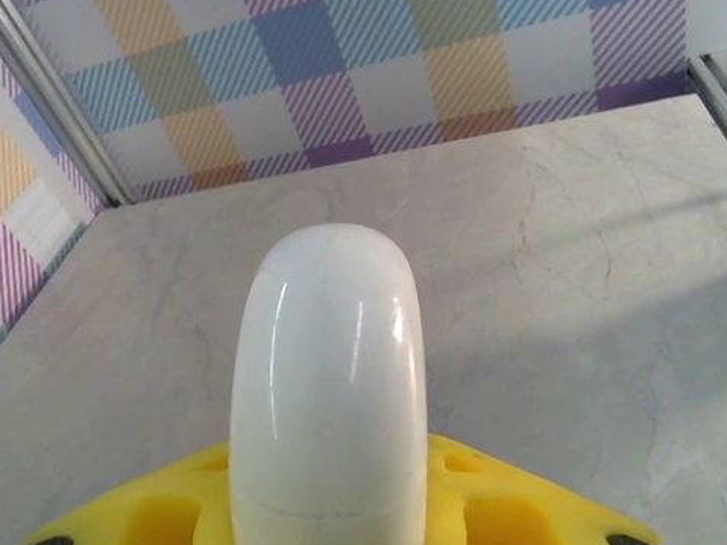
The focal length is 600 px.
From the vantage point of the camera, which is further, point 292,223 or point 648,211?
point 292,223

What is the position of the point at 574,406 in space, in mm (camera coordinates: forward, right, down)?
(367, 126, 80)

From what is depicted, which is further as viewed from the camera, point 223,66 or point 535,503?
point 223,66

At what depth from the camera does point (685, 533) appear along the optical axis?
299mm

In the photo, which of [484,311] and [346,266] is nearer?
[346,266]

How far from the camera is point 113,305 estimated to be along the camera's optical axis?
59.9cm

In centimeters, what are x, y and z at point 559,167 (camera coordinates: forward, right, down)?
(54.9, 17.8, -9.6)

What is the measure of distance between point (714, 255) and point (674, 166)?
11.4 cm

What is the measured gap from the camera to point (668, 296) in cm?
40.7

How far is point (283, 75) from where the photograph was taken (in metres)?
0.700

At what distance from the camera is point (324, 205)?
0.621m

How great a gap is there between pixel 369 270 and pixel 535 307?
0.386 m

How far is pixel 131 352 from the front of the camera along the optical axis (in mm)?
532

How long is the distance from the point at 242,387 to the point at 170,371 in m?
0.464

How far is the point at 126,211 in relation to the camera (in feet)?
2.478

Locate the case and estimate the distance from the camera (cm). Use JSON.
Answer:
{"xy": [330, 400], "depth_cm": 5.8}

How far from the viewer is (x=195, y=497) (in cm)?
6.7

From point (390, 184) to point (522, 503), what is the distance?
1.827ft
